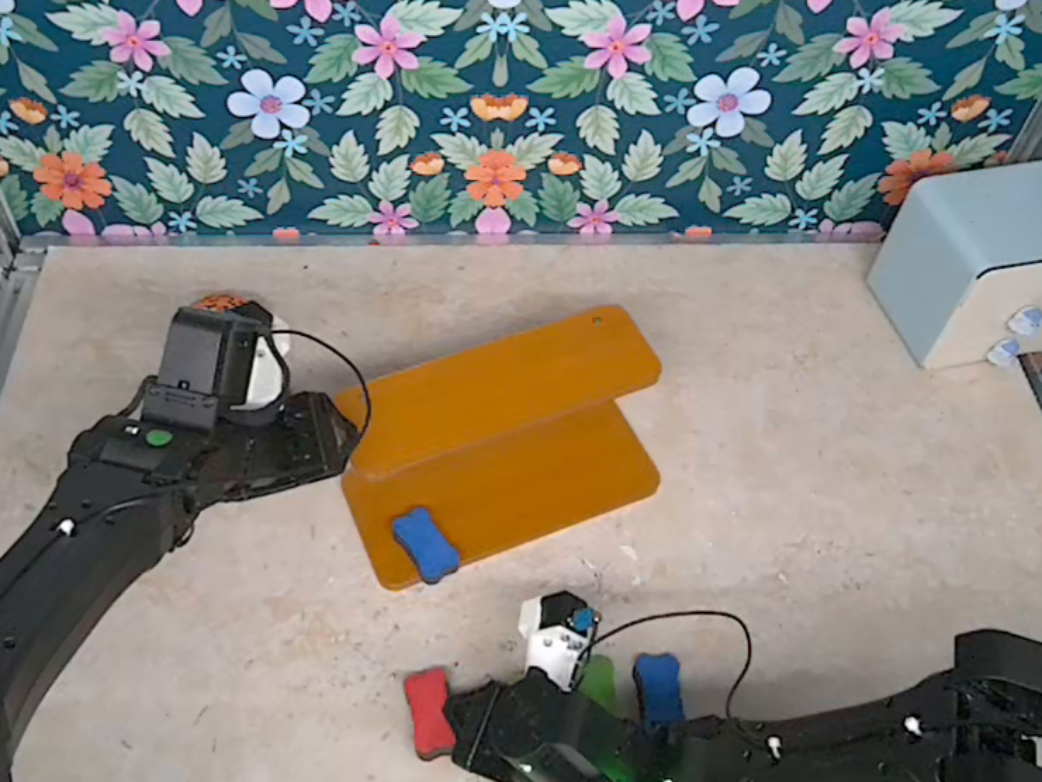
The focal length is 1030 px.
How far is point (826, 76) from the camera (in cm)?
110.4
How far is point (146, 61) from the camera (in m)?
1.083
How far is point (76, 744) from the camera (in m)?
0.869
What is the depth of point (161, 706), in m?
0.889
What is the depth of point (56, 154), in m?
1.175
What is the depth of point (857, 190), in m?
1.221
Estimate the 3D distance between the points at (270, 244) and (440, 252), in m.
0.211
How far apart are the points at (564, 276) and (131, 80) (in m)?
0.527
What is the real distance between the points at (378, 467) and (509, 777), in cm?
26.3
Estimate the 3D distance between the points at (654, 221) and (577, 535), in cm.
43.8
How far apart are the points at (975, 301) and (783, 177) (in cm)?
26.8
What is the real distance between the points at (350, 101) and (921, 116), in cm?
62.9
